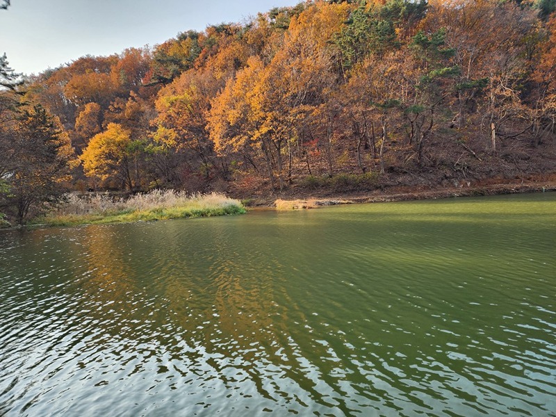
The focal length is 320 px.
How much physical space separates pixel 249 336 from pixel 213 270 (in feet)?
16.1

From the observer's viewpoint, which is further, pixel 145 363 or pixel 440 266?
pixel 440 266

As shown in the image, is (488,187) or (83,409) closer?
(83,409)

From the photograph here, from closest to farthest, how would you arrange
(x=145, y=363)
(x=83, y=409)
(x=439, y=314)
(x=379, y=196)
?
(x=83, y=409)
(x=145, y=363)
(x=439, y=314)
(x=379, y=196)

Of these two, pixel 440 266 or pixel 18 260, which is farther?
pixel 18 260

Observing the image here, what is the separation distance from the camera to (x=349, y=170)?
39.2m

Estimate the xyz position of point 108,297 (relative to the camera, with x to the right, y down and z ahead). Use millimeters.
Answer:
(-4644, 2451, 8727)

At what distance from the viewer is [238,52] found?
54750 mm

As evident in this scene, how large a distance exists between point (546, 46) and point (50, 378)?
6153cm

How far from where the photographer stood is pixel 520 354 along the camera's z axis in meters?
4.95

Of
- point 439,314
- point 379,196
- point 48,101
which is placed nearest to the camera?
point 439,314

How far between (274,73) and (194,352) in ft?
113

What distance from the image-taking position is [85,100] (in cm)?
7269

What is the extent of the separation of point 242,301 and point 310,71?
3288cm

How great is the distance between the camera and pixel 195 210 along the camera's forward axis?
1089 inches

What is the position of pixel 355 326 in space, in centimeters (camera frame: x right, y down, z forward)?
(150, 229, 614)

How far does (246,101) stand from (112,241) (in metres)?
23.9

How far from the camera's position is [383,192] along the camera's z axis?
115 feet

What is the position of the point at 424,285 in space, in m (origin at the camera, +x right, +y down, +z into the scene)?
(3.71, 1.96, 8.03)

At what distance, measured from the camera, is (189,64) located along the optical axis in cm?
6138

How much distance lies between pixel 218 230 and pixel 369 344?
1468 cm

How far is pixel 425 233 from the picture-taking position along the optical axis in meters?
14.4

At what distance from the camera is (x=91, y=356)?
570 cm
